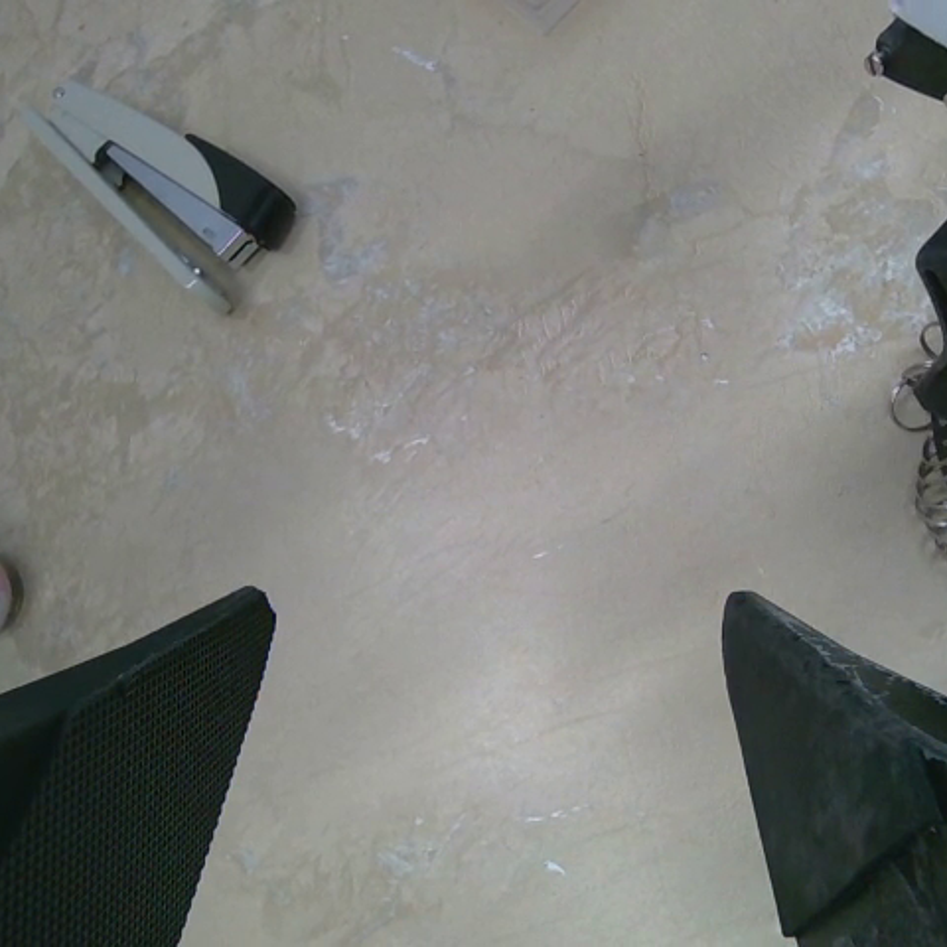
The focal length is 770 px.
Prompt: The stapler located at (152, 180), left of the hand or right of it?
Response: left

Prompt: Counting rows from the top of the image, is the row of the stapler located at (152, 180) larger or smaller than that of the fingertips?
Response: smaller

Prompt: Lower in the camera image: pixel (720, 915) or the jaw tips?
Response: pixel (720, 915)

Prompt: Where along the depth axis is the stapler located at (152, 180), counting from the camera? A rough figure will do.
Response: 36 cm

